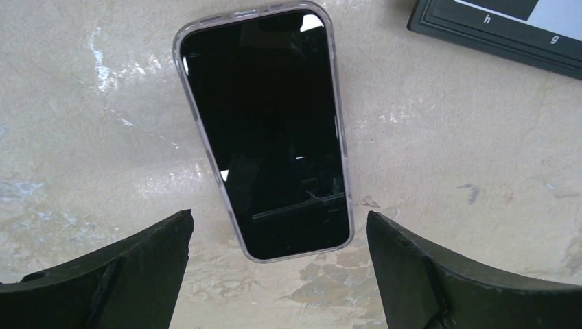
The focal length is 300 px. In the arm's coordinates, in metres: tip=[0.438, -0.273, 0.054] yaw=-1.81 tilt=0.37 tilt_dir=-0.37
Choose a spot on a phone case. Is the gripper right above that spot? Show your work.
Phone case: at (180, 42)
Going straight down, the gripper lands at: (279, 183)
Gap right in the picture ≈ -0.045 m
Gap up in the picture ≈ 0.078 m
Picture right, in the arm's axes = (cos(yaw), sin(yaw)) = (cos(-1.81), sin(-1.81)) = (-0.237, -0.972)
Picture up, in the arm's axes = (-sin(yaw), cos(yaw)) = (0.972, -0.237)
Move = gap right · picture right + gap up · picture up = -0.045 · (-0.237, -0.972) + 0.078 · (0.972, -0.237) = (0.086, 0.025) m
New position = tip + move = (0.438, -0.273) + (0.086, 0.025) = (0.524, -0.248) m
Distance to move = √(0.086² + 0.025²) = 0.090 m
Lined up (within 0.02 m)? 0.090 ≥ 0.02, so no
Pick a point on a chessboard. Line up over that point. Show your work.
Chessboard: at (494, 28)
Going straight down, the gripper lands at: (279, 183)
Gap right in the picture ≈ 0.095 m
Gap up in the picture ≈ 0.086 m
Picture right, in the arm's axes = (cos(yaw), sin(yaw)) = (cos(-1.81), sin(-1.81)) = (-0.237, -0.972)
Picture up, in the arm's axes = (-sin(yaw), cos(yaw)) = (0.972, -0.237)
Move = gap right · picture right + gap up · picture up = 0.095 · (-0.237, -0.972) + 0.086 · (0.972, -0.237) = (0.061, -0.113) m
New position = tip + move = (0.438, -0.273) + (0.061, -0.113) = (0.499, -0.386) m
Distance to move = √(0.061² + (-0.113)²) = 0.128 m
Lined up to begin with (within 0.02 m)? 0.128 ≥ 0.02, so no
